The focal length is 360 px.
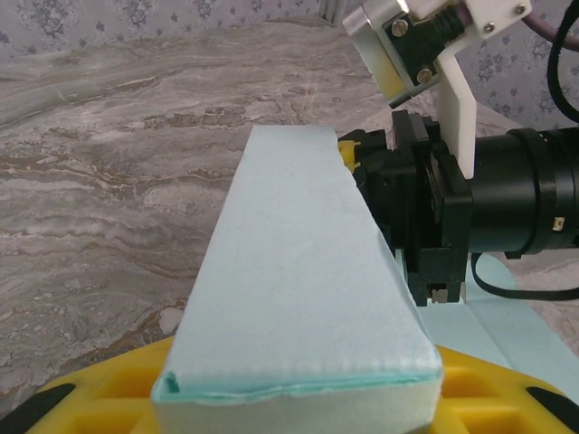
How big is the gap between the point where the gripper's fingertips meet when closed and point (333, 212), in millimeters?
38

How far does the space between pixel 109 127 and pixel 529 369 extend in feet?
1.44

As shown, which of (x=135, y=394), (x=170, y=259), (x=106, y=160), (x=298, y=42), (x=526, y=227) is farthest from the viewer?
(x=298, y=42)

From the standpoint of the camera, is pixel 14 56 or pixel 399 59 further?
pixel 14 56

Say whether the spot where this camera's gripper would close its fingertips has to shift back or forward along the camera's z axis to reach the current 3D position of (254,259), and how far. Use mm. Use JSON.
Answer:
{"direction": "back", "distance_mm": 17}

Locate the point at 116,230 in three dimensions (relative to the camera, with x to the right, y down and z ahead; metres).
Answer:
(-0.144, 0.010, 0.287)

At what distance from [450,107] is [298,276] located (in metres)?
0.11

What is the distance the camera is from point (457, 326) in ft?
0.91

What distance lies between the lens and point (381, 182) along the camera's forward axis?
15.1cm

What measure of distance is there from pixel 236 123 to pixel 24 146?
21.0 cm

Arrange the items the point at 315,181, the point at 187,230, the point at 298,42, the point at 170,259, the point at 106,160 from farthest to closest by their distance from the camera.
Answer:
the point at 298,42
the point at 106,160
the point at 187,230
the point at 170,259
the point at 315,181

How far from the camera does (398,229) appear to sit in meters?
0.16

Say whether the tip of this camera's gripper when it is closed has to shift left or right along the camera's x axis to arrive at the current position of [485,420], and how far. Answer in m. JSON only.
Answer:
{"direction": "right", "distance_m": 0.028}

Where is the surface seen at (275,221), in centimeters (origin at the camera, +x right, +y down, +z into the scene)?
(-0.5, 0.1, 9.1)

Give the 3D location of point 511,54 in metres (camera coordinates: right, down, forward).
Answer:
(0.359, -0.268, 0.578)

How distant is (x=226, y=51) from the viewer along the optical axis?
1.783 ft

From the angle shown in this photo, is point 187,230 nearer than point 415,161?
No

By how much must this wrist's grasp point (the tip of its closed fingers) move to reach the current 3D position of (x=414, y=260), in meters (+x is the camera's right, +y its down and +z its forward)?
(0.051, -0.016, 0.060)

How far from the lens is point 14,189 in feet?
0.97

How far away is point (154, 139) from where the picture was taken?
371 millimetres

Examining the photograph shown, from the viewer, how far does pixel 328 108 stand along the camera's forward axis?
1.574ft

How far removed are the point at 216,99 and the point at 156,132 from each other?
10.3 cm

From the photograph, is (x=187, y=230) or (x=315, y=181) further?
(x=187, y=230)

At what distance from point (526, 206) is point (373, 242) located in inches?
4.13

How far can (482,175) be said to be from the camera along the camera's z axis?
0.495 ft

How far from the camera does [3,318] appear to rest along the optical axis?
0.23 metres

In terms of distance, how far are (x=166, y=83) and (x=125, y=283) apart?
295 millimetres
